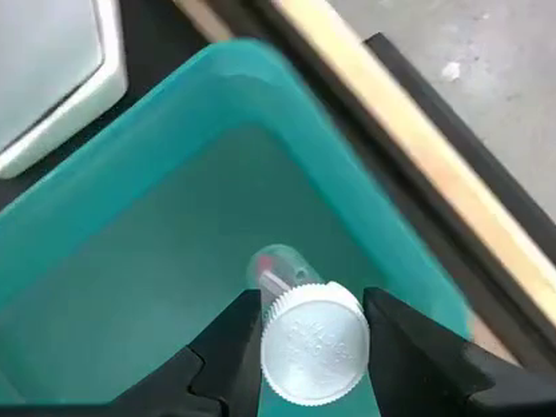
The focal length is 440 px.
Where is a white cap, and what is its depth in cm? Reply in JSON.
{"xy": [316, 328], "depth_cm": 9.6}
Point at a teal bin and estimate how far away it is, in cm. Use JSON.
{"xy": [70, 296], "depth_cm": 19.4}
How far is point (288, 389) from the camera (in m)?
0.099
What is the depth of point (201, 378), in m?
0.063
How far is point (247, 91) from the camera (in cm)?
15.9
